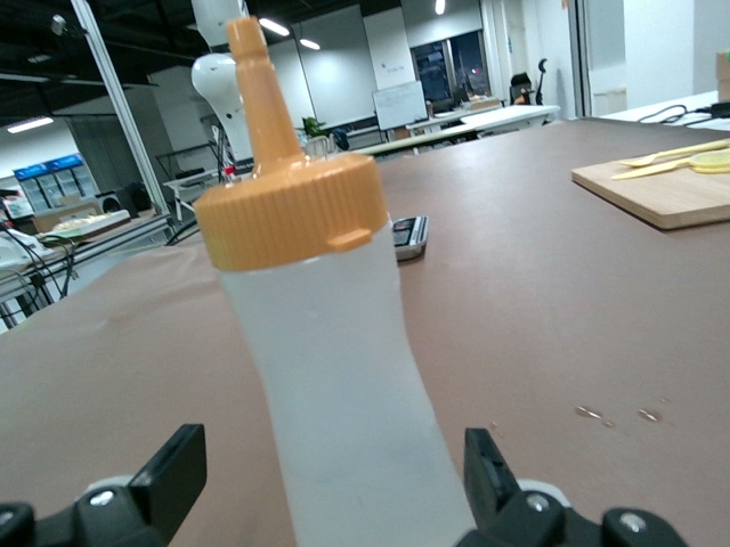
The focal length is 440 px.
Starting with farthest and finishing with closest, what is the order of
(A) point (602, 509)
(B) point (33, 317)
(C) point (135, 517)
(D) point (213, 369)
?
(B) point (33, 317) > (D) point (213, 369) > (A) point (602, 509) > (C) point (135, 517)

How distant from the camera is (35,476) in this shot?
292 mm

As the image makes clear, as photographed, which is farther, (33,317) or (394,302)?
(33,317)

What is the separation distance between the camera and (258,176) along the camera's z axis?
111 mm

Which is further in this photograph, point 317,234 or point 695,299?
point 695,299

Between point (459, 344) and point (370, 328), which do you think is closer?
point (370, 328)

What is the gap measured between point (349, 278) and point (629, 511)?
82 millimetres

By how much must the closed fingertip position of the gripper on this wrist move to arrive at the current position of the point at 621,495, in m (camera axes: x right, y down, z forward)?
(0.116, 0.032, 0.018)

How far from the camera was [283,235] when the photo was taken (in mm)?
102

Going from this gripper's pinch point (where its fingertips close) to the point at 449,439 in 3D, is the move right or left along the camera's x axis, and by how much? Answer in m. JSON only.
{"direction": "right", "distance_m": 0.055}

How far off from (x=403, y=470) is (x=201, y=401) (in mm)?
252

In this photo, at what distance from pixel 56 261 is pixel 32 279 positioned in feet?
0.312

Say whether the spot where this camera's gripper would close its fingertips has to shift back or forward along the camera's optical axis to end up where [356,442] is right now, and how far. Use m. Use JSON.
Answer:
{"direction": "back", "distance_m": 0.043}

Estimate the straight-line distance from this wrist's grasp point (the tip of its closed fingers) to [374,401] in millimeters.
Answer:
53

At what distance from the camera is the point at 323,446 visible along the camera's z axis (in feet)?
0.401

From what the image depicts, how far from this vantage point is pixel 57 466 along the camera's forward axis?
0.973 feet

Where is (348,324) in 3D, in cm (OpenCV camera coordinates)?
(-0.5, 1.2, 11.1)

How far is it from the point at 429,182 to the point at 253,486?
0.876m

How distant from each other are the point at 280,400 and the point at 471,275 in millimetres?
348

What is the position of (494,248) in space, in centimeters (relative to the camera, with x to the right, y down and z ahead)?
(14.3, -3.0, 49.9)

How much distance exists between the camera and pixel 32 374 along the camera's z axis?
0.470 meters

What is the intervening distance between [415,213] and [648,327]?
0.502 metres

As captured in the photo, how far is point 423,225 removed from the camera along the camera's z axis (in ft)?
1.940

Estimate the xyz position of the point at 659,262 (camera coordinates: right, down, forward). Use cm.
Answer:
(24.8, -1.1, 37.2)

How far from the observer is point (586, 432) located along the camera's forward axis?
217 millimetres

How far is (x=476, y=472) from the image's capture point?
0.429 ft

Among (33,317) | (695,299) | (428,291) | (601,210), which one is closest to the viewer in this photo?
(695,299)
